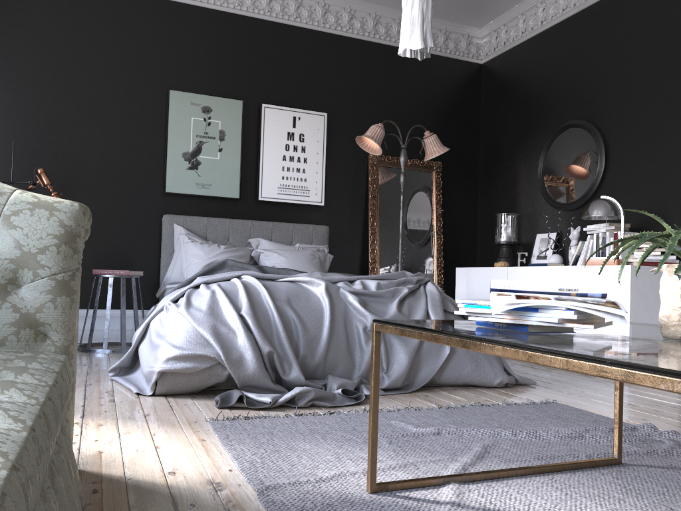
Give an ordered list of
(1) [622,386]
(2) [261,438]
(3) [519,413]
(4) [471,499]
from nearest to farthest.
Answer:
(4) [471,499] < (1) [622,386] < (2) [261,438] < (3) [519,413]

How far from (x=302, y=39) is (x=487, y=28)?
2.38 m

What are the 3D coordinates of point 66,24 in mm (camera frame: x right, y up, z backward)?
(-2654, 2349, -5718)

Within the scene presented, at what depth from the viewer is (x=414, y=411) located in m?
3.14

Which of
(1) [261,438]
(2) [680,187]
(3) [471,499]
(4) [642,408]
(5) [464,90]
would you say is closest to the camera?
(3) [471,499]

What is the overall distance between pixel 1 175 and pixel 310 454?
468cm

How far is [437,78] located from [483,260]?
7.65 feet

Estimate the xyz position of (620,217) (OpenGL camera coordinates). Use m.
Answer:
(2.36, 0.42, -4.97)

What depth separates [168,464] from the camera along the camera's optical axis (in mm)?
2137

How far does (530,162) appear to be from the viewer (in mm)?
6631

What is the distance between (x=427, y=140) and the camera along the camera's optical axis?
6.42 m

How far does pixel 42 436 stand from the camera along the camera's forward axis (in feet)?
3.52

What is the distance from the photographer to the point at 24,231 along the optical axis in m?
1.93

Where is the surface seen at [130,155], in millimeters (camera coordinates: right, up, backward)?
(-2115, 1124, -5925)

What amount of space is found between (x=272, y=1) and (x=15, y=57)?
8.71ft

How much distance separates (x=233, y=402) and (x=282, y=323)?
675 millimetres

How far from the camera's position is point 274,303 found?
3.66 meters

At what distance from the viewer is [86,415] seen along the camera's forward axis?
9.32 ft

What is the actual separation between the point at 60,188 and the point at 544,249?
4.94 metres

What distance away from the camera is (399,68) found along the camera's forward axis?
23.3 ft

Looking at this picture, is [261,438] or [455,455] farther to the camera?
[261,438]

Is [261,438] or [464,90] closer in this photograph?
[261,438]

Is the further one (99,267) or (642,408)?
(99,267)
